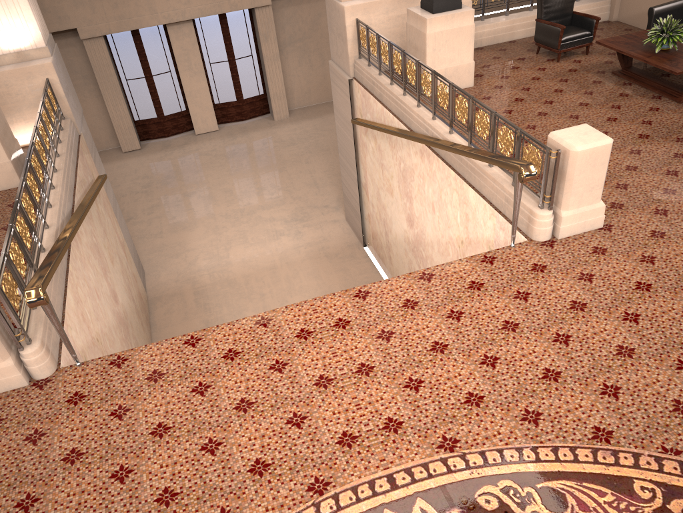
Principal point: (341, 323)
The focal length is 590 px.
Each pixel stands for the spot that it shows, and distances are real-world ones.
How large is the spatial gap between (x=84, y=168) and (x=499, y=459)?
6668mm

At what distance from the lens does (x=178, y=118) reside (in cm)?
1535

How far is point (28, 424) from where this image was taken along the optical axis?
407 cm

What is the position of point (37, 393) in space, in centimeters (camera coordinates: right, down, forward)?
(-223, 50, 430)

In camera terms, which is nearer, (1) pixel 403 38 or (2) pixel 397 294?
(2) pixel 397 294

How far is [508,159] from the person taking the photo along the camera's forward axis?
4.78 meters

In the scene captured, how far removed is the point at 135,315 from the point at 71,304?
3223 millimetres

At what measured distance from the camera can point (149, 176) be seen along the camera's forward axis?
547 inches

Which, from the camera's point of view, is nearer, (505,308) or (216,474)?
(216,474)

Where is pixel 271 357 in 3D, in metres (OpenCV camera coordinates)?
(-0.51, 0.24, 4.34)

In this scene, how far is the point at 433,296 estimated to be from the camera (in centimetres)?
468

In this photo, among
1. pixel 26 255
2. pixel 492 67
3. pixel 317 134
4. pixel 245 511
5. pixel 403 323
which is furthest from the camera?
pixel 317 134

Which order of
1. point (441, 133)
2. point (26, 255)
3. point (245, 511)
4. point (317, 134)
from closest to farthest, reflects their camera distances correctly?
point (245, 511)
point (26, 255)
point (441, 133)
point (317, 134)

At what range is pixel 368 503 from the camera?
334 cm

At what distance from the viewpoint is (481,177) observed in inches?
226

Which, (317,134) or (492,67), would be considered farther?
(317,134)

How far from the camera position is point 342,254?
34.7ft

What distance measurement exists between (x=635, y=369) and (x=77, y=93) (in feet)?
48.2

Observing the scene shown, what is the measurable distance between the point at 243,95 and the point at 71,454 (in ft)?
44.3

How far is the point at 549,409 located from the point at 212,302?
7.15 m

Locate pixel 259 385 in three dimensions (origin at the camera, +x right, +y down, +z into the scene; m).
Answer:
(-0.58, 0.43, 4.13)

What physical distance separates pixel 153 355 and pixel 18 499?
134 cm

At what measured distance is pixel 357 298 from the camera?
4.76 meters
